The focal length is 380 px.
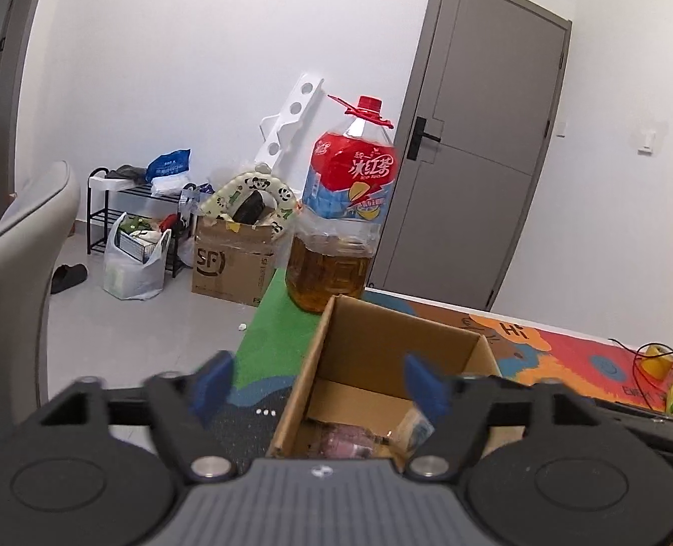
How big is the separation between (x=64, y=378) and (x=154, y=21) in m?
1.866

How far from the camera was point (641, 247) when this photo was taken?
103.4cm

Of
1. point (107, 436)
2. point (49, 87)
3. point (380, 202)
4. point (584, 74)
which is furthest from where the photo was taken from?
point (49, 87)

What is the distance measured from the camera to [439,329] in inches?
13.40

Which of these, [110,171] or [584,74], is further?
[110,171]

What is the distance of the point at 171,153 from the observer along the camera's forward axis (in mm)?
1760

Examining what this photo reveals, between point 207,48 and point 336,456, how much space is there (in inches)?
79.93

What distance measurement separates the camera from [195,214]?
1687 mm

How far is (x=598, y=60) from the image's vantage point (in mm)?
1293

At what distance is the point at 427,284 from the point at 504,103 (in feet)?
3.717

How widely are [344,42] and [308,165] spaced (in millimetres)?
690

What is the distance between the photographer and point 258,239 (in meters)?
1.694

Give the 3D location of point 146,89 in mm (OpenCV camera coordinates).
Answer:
(-1057, -1029, 1710)

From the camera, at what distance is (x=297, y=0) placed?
1.543m

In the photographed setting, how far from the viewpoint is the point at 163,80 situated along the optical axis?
5.559ft

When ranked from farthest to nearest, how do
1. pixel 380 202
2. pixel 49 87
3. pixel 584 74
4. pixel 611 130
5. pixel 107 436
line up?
1. pixel 49 87
2. pixel 584 74
3. pixel 611 130
4. pixel 380 202
5. pixel 107 436

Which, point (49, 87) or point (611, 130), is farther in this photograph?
point (49, 87)

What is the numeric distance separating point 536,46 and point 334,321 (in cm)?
212.8

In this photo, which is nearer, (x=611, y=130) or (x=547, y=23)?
(x=611, y=130)

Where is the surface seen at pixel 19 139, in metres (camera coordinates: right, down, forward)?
(-2.068, -0.878, 1.663)

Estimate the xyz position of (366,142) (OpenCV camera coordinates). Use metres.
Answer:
(0.037, -0.158, 0.432)

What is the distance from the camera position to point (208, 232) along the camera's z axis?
166.7 cm

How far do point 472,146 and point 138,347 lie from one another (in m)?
1.886
